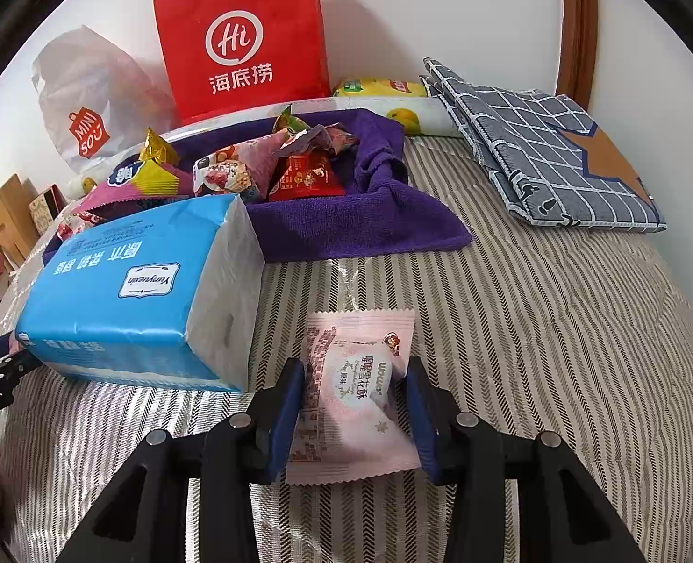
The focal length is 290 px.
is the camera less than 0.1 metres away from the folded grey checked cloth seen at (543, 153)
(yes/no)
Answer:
No
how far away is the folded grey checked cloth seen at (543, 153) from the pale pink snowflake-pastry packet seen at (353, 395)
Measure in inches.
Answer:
approx 11.7 inches
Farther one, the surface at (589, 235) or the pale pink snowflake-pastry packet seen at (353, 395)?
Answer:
The surface at (589, 235) is further.
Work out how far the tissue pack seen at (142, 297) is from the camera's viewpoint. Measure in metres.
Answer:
Maybe 0.086 metres.
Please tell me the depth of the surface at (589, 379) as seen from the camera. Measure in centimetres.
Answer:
Roughly 10.7 centimetres.
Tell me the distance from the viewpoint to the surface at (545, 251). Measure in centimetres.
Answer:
It's 17.4 centimetres away.
